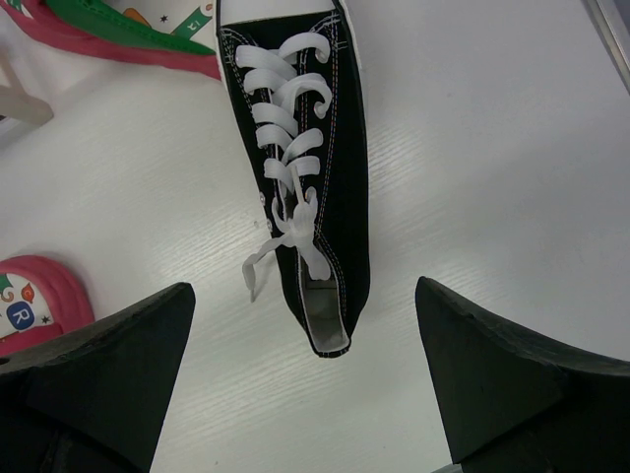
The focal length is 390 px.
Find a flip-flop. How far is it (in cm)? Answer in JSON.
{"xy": [44, 304], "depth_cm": 29.4}
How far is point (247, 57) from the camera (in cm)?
20.9
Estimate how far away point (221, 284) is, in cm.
31.4
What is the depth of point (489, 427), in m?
0.087
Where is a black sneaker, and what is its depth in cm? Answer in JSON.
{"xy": [287, 54], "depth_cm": 21.3}
